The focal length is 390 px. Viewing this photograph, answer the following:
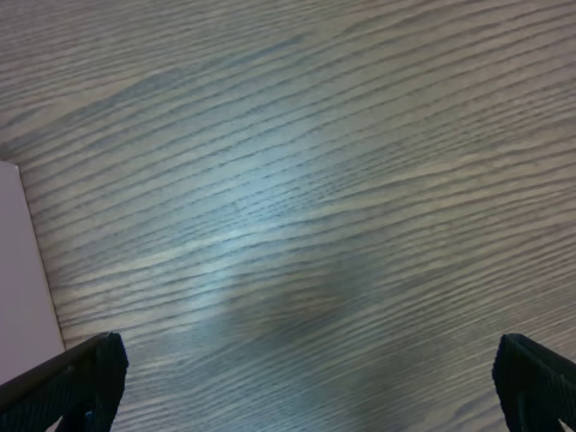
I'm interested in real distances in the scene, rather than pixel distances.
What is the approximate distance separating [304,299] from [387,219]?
0.081 meters

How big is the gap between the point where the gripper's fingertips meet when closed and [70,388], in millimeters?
50

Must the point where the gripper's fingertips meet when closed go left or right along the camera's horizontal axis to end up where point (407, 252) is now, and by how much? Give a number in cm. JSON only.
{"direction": "right", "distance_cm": 8.1}

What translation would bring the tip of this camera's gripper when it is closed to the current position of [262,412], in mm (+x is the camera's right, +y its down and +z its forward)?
(-21, 97, 165)

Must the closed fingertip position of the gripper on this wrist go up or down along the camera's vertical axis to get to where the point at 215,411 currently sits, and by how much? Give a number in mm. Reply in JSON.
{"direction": "down", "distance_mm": 95}

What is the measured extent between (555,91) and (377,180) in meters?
0.155

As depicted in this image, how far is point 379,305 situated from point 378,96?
149mm

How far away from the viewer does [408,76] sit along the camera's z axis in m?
0.280

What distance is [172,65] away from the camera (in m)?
0.275

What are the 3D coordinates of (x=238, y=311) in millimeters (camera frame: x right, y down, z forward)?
(-33, 64, 264)

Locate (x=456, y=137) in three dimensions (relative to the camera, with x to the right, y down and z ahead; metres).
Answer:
(0.123, -0.057, 0.279)

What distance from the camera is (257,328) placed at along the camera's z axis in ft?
0.866

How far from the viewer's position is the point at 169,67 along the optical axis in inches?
10.81

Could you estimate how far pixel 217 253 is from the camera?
267 mm

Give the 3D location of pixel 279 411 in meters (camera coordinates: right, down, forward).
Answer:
(-0.006, 0.131, 0.260)

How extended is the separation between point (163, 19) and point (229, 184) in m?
0.127

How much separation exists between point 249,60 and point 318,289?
16.9cm

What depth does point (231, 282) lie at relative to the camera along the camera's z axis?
26.6 centimetres

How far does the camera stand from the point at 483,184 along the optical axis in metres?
0.277

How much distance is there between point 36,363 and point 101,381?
0.180m

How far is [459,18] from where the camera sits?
285mm

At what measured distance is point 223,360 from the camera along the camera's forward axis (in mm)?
262
